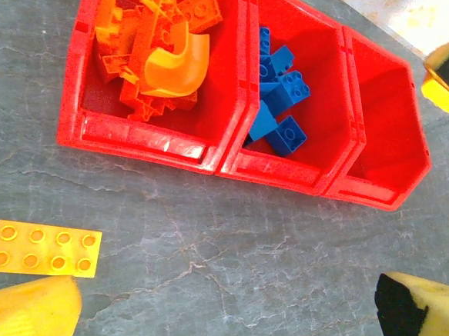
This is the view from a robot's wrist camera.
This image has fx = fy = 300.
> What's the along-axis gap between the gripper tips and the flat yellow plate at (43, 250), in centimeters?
9 cm more.
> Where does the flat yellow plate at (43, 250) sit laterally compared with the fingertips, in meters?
0.12 m left to line up with the flat yellow plate at (43, 250).
